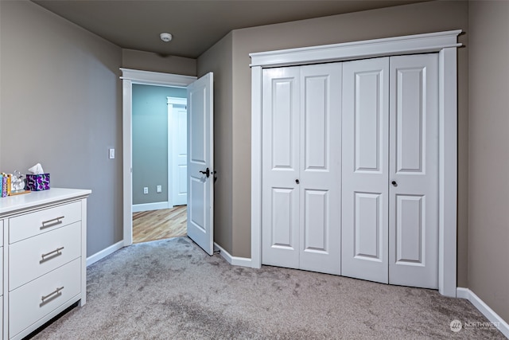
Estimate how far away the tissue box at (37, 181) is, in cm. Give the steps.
Edges: (25, 182), (50, 182)
Physical size ≈ 18.5 cm
Size in the image = 50 − 25 = 25 px
Focal length ≈ 270 px
Distance = focal length × physical size / size in the image = 270 × 18.5 / 25 = 199.8 cm
